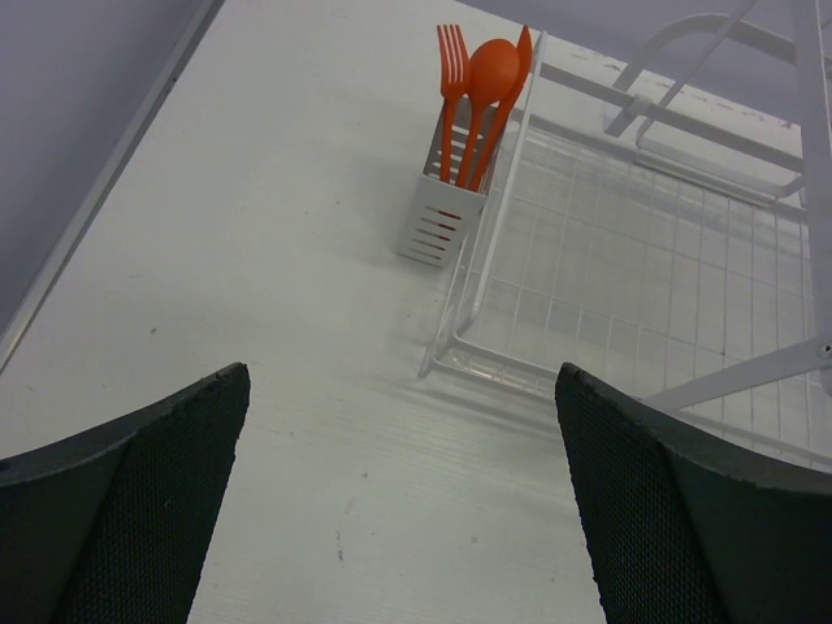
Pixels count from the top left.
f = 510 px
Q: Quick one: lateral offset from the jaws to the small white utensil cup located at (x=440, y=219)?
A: Right by 2.1 centimeters
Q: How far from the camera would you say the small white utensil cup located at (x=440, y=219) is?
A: Approx. 36.9 centimeters
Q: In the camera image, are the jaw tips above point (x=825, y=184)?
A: No
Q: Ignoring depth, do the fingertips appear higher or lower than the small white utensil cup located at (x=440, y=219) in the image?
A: Lower
